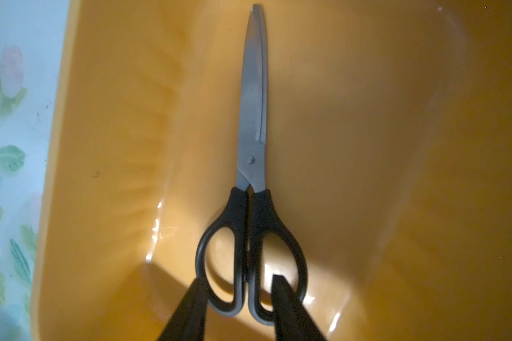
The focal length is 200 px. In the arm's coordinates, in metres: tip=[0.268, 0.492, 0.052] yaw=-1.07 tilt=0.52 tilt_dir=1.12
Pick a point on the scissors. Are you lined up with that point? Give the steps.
Scissors: at (267, 223)
Going straight down, the gripper lands at: (246, 263)
Error right in the image ~ 0.012 m
Error up in the image ~ 0.023 m
Image right, in the arm's axes = (cos(yaw), sin(yaw)) = (cos(-1.07), sin(-1.07)) = (0.480, -0.877)
Image up, in the arm's axes = (-sin(yaw), cos(yaw)) = (0.877, 0.480)
Move = error right * image right + error up * image up = 0.012 * (0.480, -0.877) + 0.023 * (0.877, 0.480) = (0.026, 0.001) m
Target = tip + move = (0.268, 0.492) + (0.026, 0.001) = (0.294, 0.493) m
Length of the move = sqrt(0.026**2 + 0.001**2) = 0.026 m
Lined up (within 0.02 m)? 0.026 >= 0.02, so no
